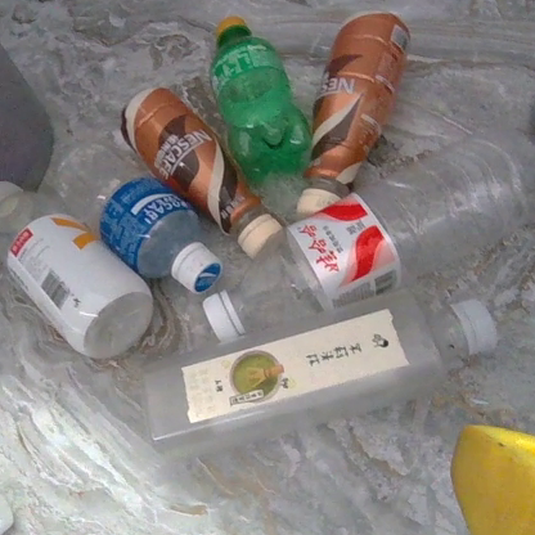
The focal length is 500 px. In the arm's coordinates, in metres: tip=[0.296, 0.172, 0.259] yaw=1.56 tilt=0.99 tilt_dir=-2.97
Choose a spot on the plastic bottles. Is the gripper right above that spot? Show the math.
Plastic bottles: at (261, 115)
Going straight down, the gripper lands at: (319, 520)
Gap right in the image: about -0.003 m
Gap up in the image: about 0.263 m
Image right, in the arm's axes = (cos(yaw), sin(yaw)) = (cos(1.56), sin(1.56)) = (0.011, 1.000)
Image up, in the arm's axes = (-sin(yaw), cos(yaw)) = (-1.000, 0.011)
Move = gap right * image right + gap up * image up = -0.003 * (0.011, 1.000) + 0.263 * (-1.000, 0.011) = (-0.263, 0.000) m
Target = tip + move = (0.296, 0.172) + (-0.263, 0.000) = (0.033, 0.172) m
Length of the move = sqrt((-0.263)^2 + 0.000^2) = 0.263 m
Lined up (within 0.02 m)? 0.263 >= 0.02, so no
